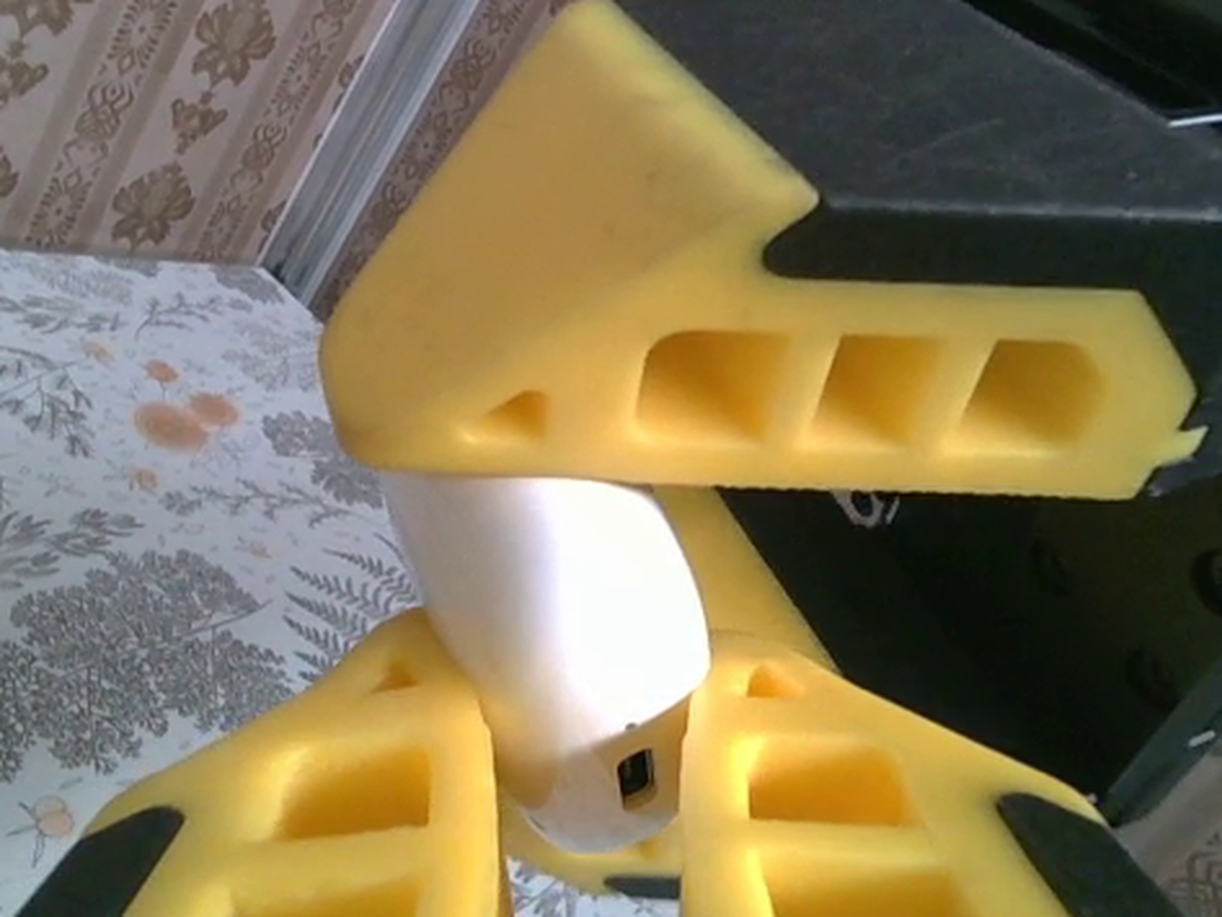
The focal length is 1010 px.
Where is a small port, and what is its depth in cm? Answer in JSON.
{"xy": [639, 781], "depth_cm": 7.5}
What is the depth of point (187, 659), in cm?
41.3
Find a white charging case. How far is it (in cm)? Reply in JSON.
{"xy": [561, 628], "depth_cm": 7.3}
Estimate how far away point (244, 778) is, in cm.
6.7
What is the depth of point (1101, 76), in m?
0.097
